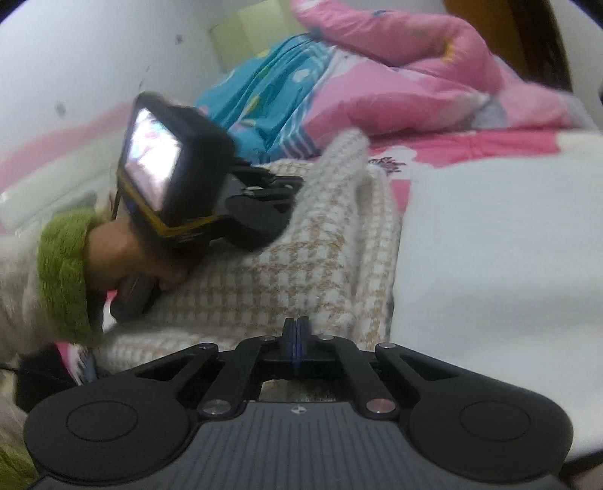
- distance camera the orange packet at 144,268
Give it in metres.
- I can't find the orange packet in this picture.
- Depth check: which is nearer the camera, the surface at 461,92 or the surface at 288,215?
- The surface at 288,215.
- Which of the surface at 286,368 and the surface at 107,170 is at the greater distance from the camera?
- The surface at 107,170.
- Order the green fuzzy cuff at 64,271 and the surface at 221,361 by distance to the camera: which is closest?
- The surface at 221,361.
